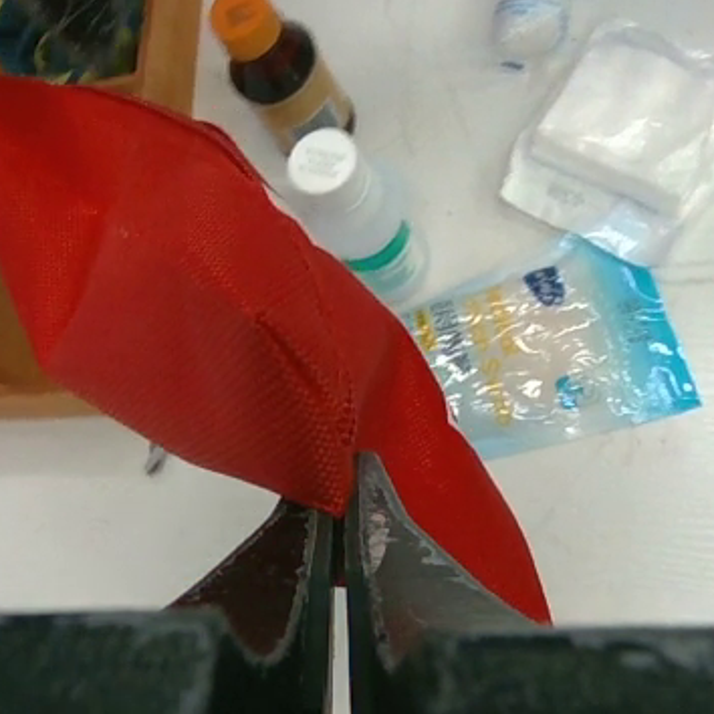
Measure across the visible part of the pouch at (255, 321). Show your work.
True size ≈ 5.6 cm
Endpoints: (138, 432), (327, 254)
Size in pixels = sqrt((327 - 138)^2 + (432 - 254)^2) = 260 px
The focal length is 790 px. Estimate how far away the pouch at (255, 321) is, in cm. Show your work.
Depth = focal length * true size / size in pixels = 790 * 5.6 / 260 = 17.0 cm
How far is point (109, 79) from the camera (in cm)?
42.3
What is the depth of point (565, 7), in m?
0.376
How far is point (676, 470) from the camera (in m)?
0.326
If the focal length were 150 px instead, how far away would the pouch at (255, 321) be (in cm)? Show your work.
Depth = focal length * true size / size in pixels = 150 * 5.6 / 260 = 3.2 cm
